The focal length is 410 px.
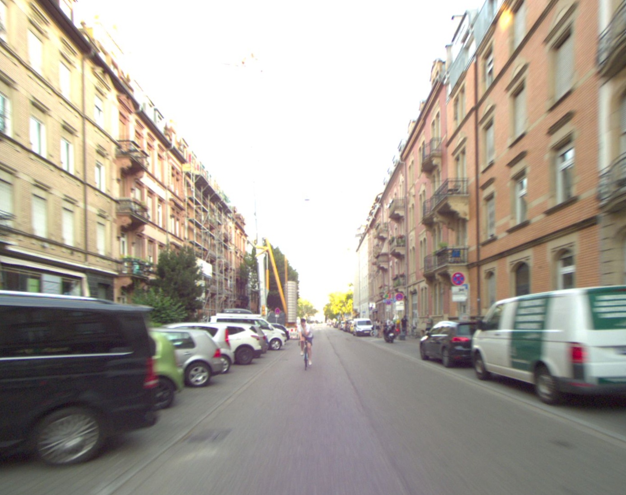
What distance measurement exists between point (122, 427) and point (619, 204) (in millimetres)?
11386

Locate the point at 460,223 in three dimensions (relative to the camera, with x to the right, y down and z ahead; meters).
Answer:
(8.16, -1.19, 23.43)

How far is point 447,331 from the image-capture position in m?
12.7

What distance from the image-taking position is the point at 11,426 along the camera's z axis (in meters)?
3.79

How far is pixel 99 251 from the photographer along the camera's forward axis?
23585 millimetres

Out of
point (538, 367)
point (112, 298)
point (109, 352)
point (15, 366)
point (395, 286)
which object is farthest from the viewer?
point (395, 286)

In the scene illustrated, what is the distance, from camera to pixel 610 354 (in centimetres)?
579

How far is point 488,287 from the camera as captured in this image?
19.2 meters

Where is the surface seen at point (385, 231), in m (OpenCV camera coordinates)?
(8.22, -1.54, 47.77)

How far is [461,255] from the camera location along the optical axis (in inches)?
866

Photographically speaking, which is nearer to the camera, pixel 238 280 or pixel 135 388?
pixel 135 388

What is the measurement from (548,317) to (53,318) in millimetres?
7174

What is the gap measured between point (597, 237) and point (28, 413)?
1335 centimetres

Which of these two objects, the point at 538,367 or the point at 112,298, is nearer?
the point at 538,367

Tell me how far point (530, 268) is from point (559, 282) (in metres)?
1.63

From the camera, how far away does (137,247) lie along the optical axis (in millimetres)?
28772

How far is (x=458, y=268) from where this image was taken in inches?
830

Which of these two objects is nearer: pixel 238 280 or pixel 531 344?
pixel 531 344

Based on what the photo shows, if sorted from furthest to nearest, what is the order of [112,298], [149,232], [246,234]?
[246,234], [149,232], [112,298]

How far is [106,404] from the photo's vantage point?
14.2 feet

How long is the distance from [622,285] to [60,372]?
1238 cm

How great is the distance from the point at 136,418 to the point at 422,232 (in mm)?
29265

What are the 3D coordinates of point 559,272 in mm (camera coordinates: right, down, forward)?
(8100, 882, 13641)
